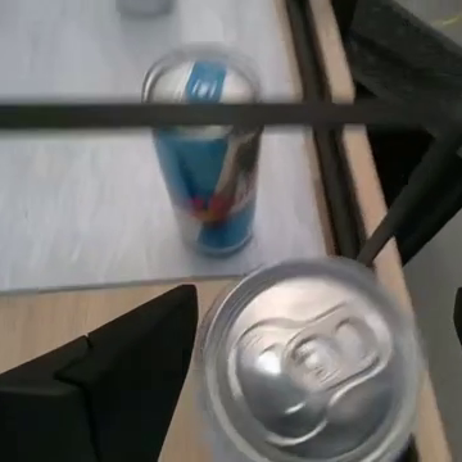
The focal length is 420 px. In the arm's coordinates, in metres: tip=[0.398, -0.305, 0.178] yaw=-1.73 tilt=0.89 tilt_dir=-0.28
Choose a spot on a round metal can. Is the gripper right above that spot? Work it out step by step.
Round metal can: pixel (308, 348)
Going straight down, the gripper lands at: (326, 308)
Gap right in the picture ≈ -0.005 m
Gap up in the picture ≈ -0.011 m
Picture right, in the arm's axes = (cos(yaw), sin(yaw)) = (cos(-1.73), sin(-1.73)) = (-0.159, -0.987)
Picture up, in the arm's axes = (-sin(yaw), cos(yaw)) = (0.987, -0.159)
Move = gap right × picture right + gap up × picture up = -0.005 × (-0.159, -0.987) + (-0.011) × (0.987, -0.159) = (-0.010, 0.007) m
Target = tip + move = (0.398, -0.305) + (-0.010, 0.007) = (0.388, -0.298) m
Length of the move = √((-0.010)² + 0.007²) = 0.012 m
Lined up (within 0.02 m)? 0.012 < 0.02, so yes
